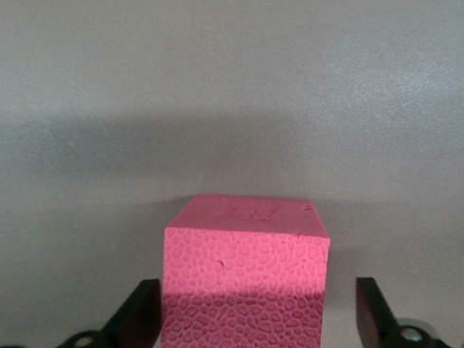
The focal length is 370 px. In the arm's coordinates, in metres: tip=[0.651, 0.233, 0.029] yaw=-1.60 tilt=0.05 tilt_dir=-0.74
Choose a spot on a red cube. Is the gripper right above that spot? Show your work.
Red cube: pixel (246, 249)
Going straight down, the gripper lands at: (258, 288)
Error right in the picture ~ -0.003 m
Error up in the picture ~ 0.028 m
Picture right, in the arm's axes = (cos(yaw), sin(yaw)) = (cos(-1.60), sin(-1.60)) = (-0.029, -1.000)
Picture up, in the arm's axes = (-sin(yaw), cos(yaw)) = (1.000, -0.029)
Move = error right * picture right + error up * picture up = -0.003 * (-0.029, -1.000) + 0.028 * (1.000, -0.029) = (0.028, 0.002) m
Goal = tip + move = (0.651, 0.233) + (0.028, 0.002) = (0.679, 0.235) m
Length of the move = sqrt(0.028**2 + 0.002**2) = 0.028 m
Lined up (within 0.02 m)? 0.028 >= 0.02, so no
